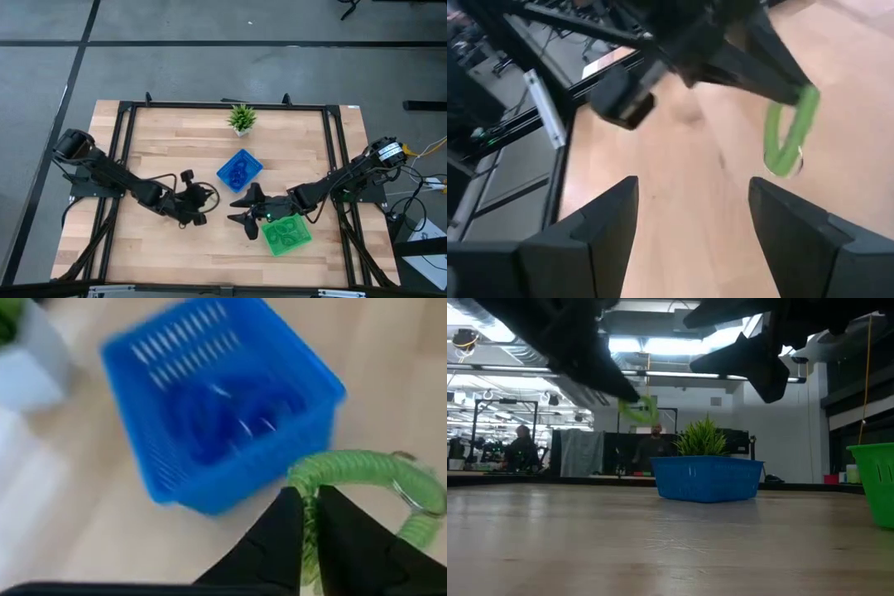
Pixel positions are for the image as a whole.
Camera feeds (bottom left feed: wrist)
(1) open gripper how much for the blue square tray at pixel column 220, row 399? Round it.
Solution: 12 centimetres
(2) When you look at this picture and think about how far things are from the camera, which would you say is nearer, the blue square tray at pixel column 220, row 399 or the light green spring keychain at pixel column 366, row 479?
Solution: the light green spring keychain
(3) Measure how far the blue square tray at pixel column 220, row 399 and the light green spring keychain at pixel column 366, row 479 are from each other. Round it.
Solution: 17 centimetres
